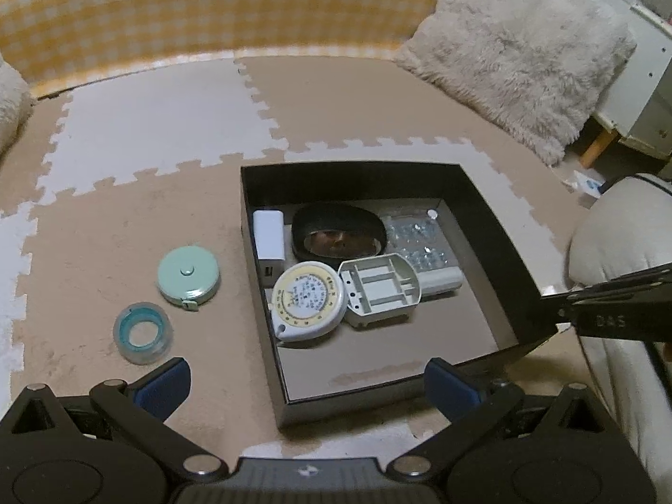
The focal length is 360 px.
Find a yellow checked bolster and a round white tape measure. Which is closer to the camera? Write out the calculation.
Yellow checked bolster: pixel (74, 20), depth ≈ 33.4 cm
Round white tape measure: pixel (309, 301), depth ≈ 23.9 cm
Comparison: 23.9 < 33.4
Closer to the camera: round white tape measure
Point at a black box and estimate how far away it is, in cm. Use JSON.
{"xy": [494, 303], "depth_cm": 27.0}
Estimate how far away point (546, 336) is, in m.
0.20
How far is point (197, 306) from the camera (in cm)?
25.3
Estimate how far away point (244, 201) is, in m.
0.23
